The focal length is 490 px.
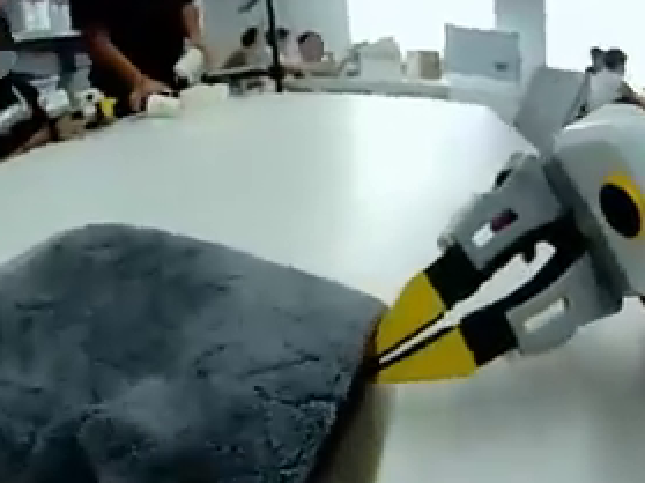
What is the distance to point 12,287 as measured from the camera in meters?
0.174

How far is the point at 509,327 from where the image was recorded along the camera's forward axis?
210mm

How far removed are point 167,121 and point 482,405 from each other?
1.194 m

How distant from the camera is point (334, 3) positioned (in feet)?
17.746

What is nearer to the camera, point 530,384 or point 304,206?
point 530,384

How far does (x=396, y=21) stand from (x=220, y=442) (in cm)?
595.4

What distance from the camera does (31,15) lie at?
234.0cm

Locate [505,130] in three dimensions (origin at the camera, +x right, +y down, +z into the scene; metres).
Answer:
(0.472, -0.293, 1.169)

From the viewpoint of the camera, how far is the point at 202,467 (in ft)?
0.403

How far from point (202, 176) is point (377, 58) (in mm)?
3096

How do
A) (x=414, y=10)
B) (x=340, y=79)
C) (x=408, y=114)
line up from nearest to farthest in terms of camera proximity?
(x=408, y=114) < (x=340, y=79) < (x=414, y=10)

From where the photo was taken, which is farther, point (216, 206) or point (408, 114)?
point (408, 114)

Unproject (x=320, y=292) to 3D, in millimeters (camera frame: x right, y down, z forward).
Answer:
(-1, 22, 216)

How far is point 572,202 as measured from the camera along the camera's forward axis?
20.5cm

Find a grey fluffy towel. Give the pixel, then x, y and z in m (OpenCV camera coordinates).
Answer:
(132, 375), at (-0.063, 0.044, 0.151)

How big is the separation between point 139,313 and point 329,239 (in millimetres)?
277

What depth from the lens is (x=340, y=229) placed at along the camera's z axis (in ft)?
1.531

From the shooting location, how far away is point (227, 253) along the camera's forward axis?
0.233 metres
